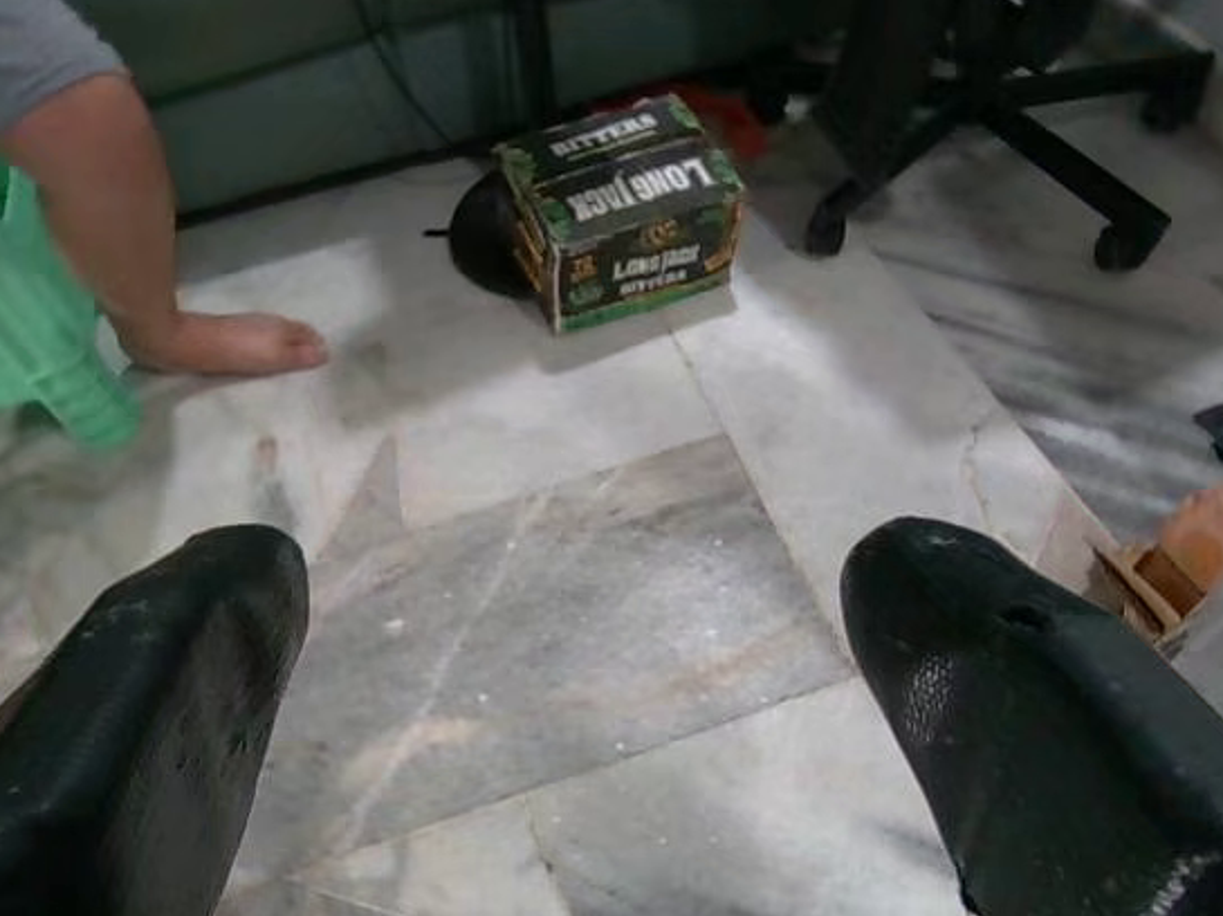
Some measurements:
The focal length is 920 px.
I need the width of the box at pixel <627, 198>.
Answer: 26.0 cm
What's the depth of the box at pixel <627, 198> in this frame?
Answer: 98.9 cm
